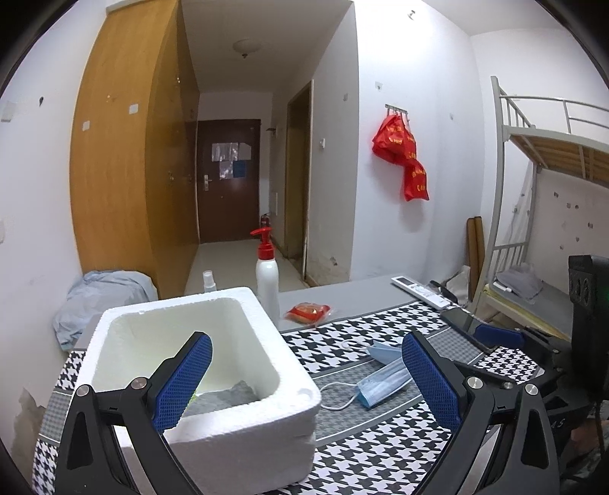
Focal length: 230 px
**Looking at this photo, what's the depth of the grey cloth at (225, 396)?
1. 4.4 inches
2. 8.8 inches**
2. 8.8 inches

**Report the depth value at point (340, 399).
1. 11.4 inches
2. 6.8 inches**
1. 11.4 inches

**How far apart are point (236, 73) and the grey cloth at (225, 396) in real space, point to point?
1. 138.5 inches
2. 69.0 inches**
1. 138.5 inches

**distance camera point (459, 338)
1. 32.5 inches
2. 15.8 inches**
2. 15.8 inches

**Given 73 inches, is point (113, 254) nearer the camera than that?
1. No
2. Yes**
2. Yes

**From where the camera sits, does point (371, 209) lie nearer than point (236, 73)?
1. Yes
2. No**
1. Yes

